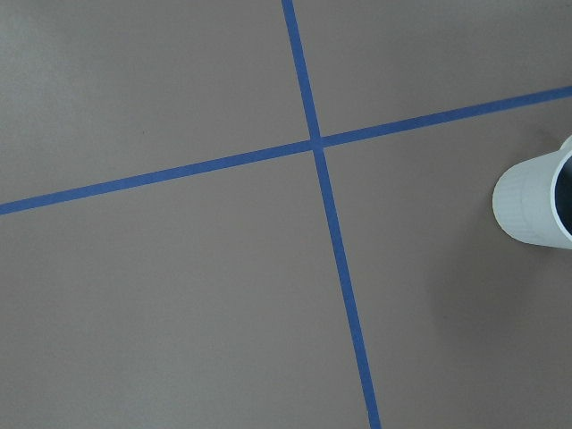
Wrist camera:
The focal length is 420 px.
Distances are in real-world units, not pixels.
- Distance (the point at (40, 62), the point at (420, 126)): 36.4 centimetres
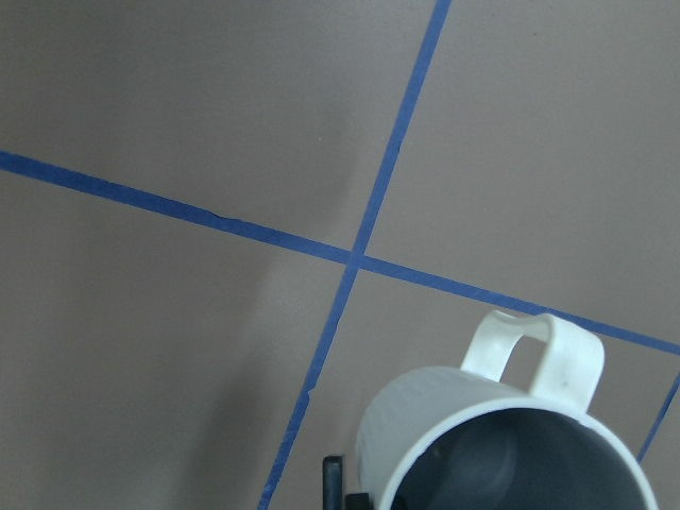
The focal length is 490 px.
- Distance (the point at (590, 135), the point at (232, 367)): 31.4 centimetres
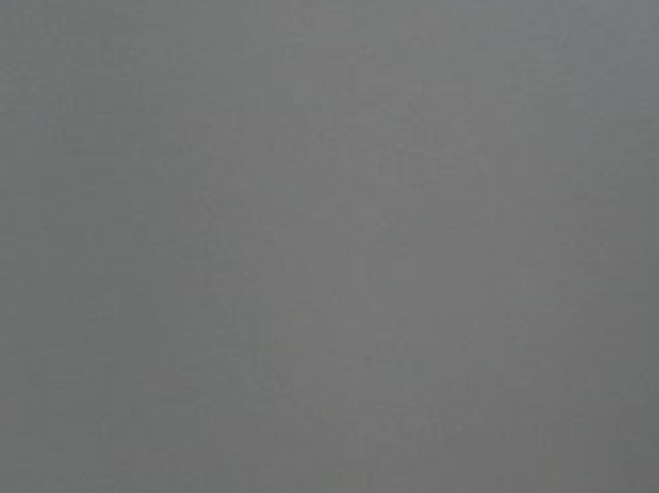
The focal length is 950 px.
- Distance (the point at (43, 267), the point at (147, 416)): 6.7 centimetres
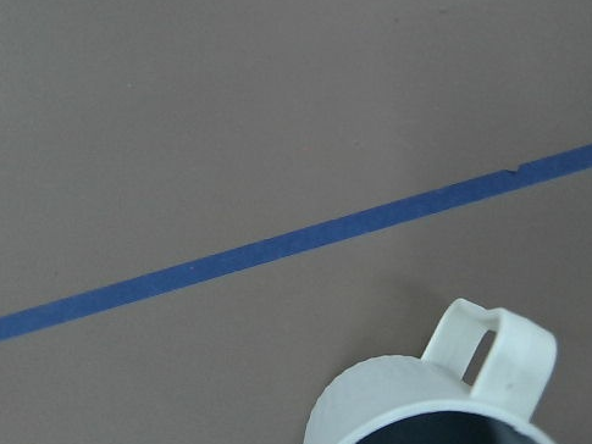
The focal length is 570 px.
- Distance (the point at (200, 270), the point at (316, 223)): 5.4 centimetres
